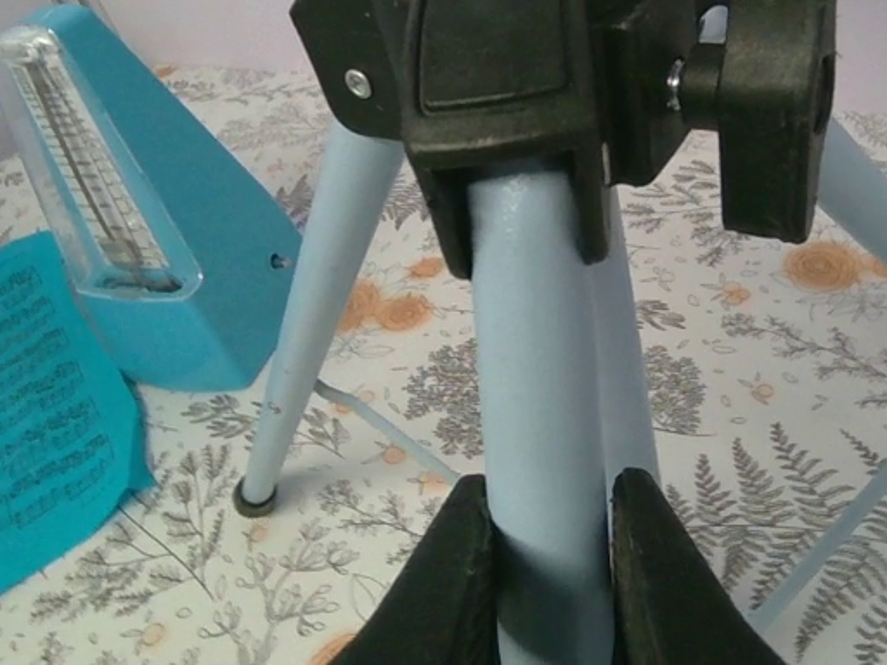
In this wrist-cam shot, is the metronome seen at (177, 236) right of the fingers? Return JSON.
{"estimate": false}
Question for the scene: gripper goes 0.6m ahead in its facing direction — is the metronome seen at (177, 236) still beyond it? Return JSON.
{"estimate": false}
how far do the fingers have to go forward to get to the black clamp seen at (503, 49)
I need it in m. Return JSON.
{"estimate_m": 0.009}
